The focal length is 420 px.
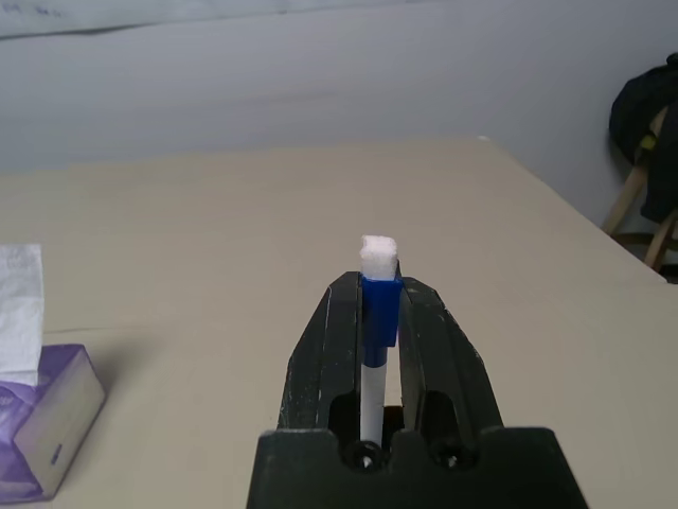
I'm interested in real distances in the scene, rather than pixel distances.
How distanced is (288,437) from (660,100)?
1539mm

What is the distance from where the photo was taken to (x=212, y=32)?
1.181 meters

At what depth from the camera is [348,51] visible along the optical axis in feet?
4.051

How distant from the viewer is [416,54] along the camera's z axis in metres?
1.255

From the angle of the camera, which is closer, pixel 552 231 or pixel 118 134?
pixel 552 231

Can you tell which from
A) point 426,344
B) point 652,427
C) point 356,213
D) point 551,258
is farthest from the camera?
point 356,213

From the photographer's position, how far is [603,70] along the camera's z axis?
133.8cm

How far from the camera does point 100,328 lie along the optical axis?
450 mm

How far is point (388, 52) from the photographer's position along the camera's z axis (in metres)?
1.244

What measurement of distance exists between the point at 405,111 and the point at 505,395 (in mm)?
1156

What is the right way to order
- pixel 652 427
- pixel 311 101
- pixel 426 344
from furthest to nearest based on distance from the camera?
pixel 311 101 > pixel 652 427 > pixel 426 344

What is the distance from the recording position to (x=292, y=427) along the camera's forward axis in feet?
0.235

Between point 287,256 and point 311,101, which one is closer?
point 287,256

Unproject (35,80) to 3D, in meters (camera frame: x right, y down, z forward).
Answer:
(-0.877, -0.501, 1.213)

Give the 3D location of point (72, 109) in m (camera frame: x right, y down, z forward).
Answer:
(-0.799, -0.431, 1.262)

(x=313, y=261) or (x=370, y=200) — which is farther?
(x=370, y=200)

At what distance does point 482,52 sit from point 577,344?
3.752ft

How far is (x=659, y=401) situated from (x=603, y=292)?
0.150 metres

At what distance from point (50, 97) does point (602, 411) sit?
4.987ft

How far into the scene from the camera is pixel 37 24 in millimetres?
1142

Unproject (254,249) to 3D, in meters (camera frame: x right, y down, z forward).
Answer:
(-0.111, -0.002, 0.582)

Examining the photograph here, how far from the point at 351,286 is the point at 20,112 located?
1.549m

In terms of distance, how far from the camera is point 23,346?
0.978 ft
